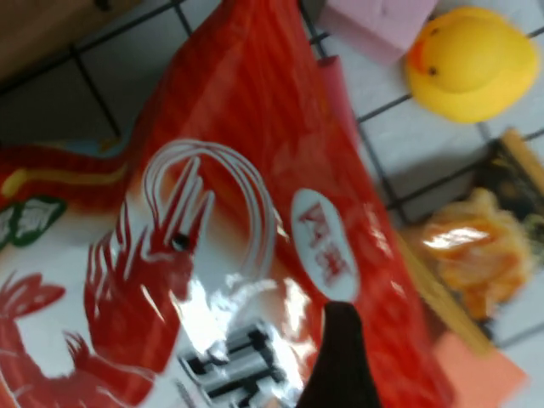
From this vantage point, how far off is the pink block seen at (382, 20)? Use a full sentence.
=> The z-distance from the camera to the pink block seen at (382, 20) is 0.215 metres.
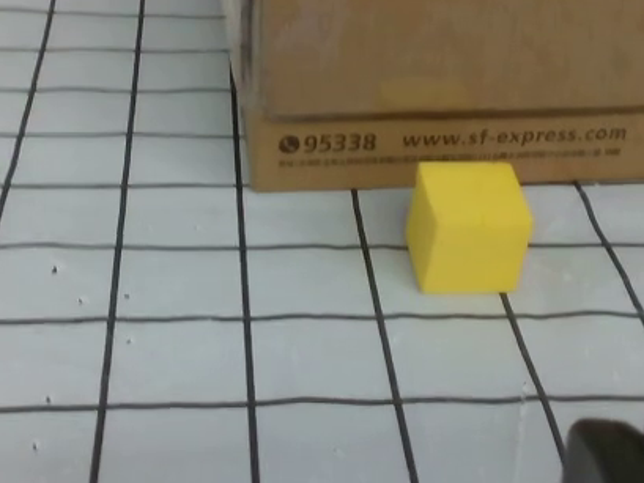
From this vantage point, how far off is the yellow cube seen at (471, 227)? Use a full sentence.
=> The z-distance from the camera to the yellow cube seen at (471, 227) is 0.353 metres.
